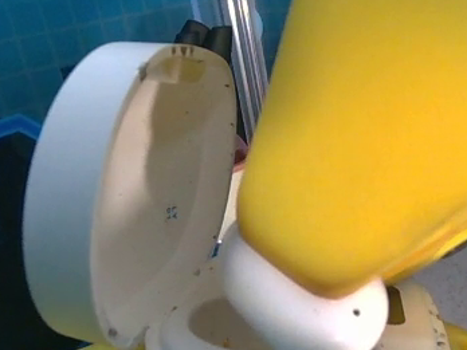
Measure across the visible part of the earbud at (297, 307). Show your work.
Real size ≈ 1.8 cm
Edges: (223, 279), (379, 339)
Size in pixels = √((379 - 223)² + (339 - 279)²) = 167 px
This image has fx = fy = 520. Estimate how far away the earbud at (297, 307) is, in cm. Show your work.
Depth = focal length × real size / size in pixels = 520 × 1.8 / 167 = 5.6 cm
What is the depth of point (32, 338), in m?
0.561
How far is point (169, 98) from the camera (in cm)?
7.2
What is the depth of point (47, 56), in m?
0.566
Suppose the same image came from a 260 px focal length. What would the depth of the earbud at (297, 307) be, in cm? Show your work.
Depth = focal length × real size / size in pixels = 260 × 1.8 / 167 = 2.8 cm
